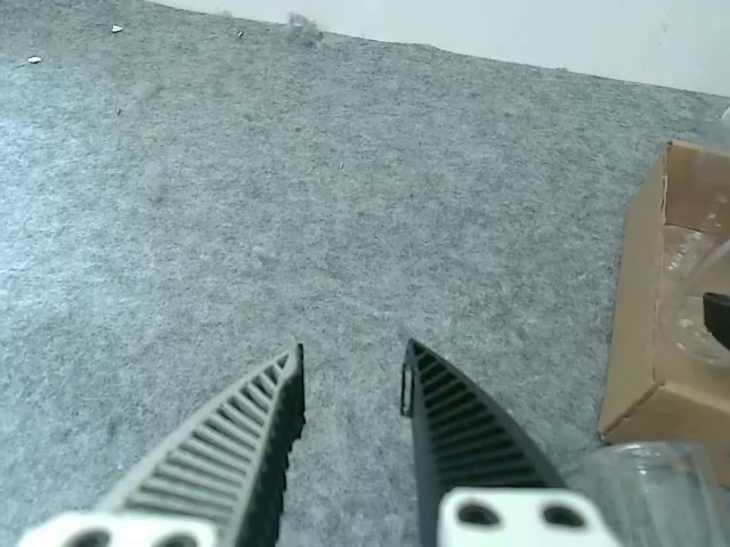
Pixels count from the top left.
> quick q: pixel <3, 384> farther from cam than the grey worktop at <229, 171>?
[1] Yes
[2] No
2
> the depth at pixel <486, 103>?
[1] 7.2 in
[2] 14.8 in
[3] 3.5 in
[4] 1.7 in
2
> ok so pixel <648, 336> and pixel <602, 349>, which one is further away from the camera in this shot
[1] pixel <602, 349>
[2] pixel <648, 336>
1
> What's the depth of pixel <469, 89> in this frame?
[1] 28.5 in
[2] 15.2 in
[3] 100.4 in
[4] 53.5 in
2
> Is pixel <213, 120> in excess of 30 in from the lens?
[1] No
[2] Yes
1
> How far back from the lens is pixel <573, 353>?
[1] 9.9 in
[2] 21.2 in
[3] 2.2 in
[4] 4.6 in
1
